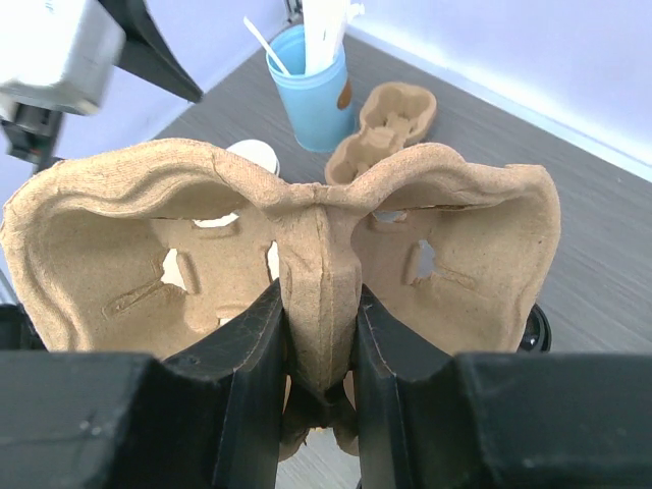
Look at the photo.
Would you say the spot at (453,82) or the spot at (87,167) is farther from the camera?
spot at (453,82)
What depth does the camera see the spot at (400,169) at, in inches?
4
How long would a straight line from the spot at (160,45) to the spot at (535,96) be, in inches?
22
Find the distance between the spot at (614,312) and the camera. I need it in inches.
19
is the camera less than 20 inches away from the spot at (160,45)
yep
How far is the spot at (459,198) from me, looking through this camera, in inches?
5
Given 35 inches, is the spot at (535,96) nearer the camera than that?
yep
